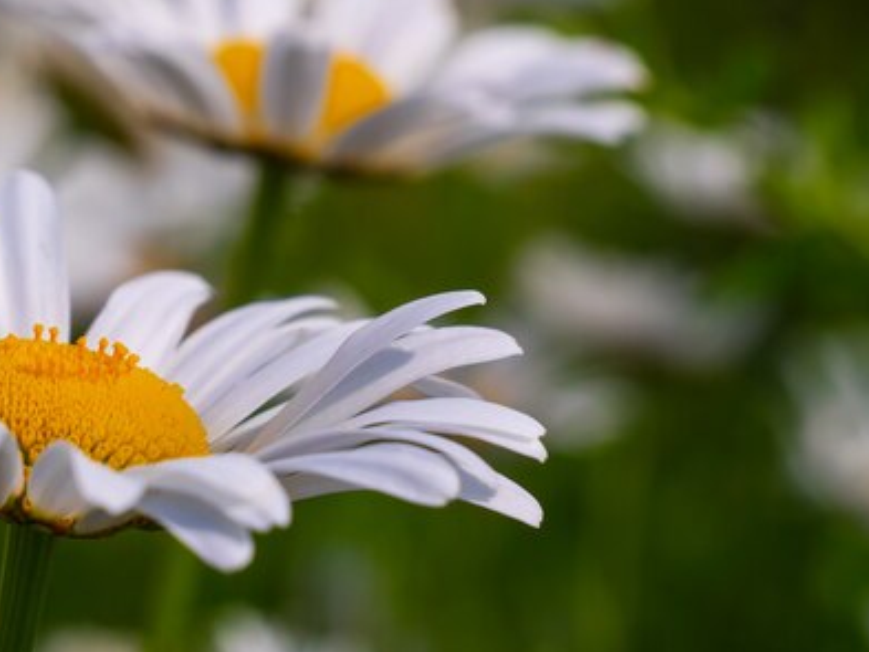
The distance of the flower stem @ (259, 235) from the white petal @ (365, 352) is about 0.072 metres.
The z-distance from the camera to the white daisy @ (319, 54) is 0.245 metres.
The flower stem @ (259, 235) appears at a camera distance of 0.247 metres.
